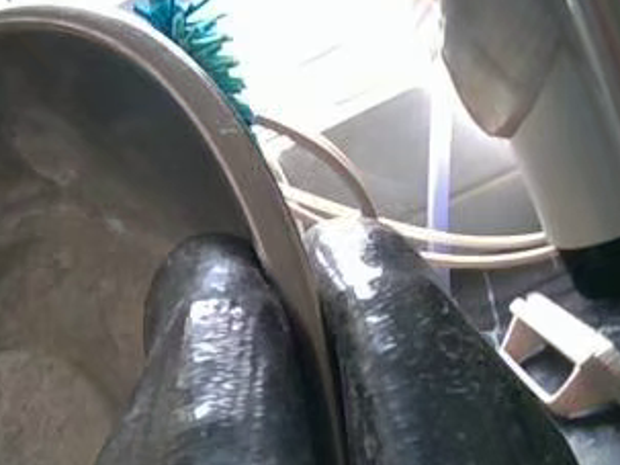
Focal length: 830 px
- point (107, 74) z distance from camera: 5.1 inches
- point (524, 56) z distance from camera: 14.2 inches
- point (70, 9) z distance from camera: 4.9 inches
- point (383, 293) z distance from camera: 3.0 inches
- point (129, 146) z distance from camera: 5.6 inches
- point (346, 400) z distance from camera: 2.7 inches
